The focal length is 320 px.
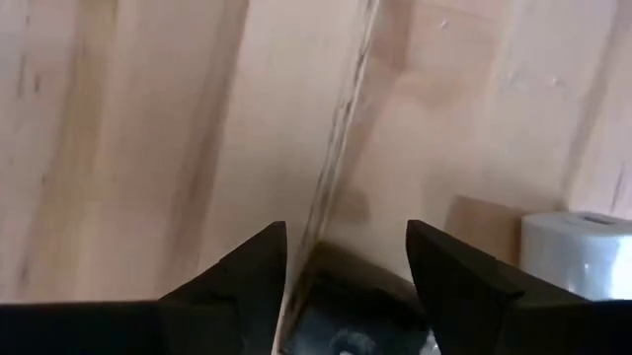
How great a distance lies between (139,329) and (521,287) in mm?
66

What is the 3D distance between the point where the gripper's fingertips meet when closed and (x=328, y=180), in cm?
2.3

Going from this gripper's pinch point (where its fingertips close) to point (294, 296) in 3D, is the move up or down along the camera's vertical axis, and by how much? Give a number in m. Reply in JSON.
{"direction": "down", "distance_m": 0.028}

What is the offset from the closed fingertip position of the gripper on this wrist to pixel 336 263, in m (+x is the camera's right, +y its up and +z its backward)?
(-0.006, -0.014, -0.013)

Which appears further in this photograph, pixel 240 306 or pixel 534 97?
pixel 534 97

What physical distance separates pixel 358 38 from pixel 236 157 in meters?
0.062

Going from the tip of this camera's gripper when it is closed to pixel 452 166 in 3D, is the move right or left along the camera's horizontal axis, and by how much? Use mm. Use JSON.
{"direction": "right", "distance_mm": 38}

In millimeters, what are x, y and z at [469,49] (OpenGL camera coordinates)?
(53, 47, -115)

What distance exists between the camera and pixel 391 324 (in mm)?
97

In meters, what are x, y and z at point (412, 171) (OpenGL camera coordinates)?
(0.033, 0.003, -0.120)

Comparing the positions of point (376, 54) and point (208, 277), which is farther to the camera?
point (376, 54)

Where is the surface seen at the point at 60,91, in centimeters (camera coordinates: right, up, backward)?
(-9.6, 3.2, -11.5)

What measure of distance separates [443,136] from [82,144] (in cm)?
13.5

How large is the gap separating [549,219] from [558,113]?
3.9 cm

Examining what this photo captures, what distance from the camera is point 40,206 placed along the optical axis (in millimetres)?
121

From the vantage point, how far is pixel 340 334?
0.096 meters

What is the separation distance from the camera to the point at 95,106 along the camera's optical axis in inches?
4.58

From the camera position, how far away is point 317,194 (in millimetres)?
121

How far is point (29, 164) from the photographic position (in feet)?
0.390

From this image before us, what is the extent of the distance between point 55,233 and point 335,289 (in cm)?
11.0

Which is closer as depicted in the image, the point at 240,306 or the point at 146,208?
the point at 240,306

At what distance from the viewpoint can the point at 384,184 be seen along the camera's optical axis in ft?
0.396

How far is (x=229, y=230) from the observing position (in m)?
0.122

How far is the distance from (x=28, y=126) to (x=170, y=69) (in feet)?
0.189

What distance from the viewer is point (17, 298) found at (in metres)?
0.125
